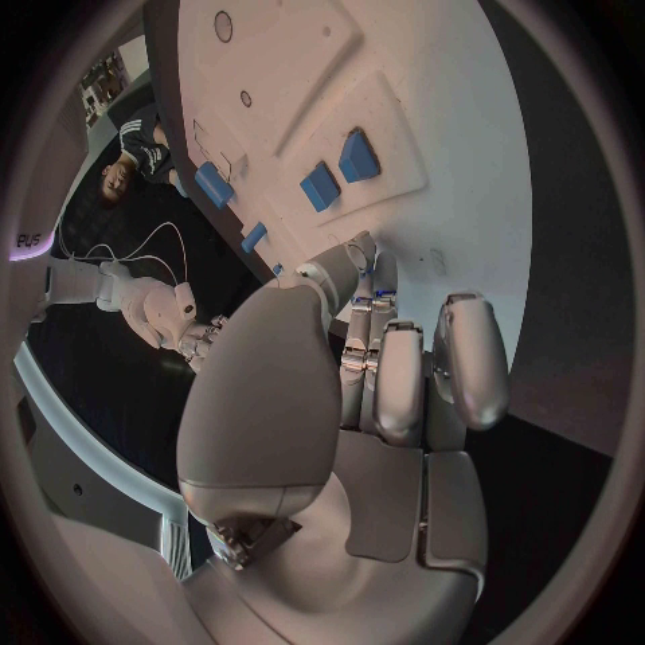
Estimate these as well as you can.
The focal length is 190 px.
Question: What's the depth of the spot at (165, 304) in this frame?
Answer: 28 cm.

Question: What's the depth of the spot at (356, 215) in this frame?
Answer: 13 cm.

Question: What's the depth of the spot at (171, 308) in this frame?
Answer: 29 cm.

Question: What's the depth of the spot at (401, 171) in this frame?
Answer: 8 cm.

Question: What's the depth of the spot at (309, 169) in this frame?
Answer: 12 cm.

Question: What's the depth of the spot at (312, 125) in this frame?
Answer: 9 cm.

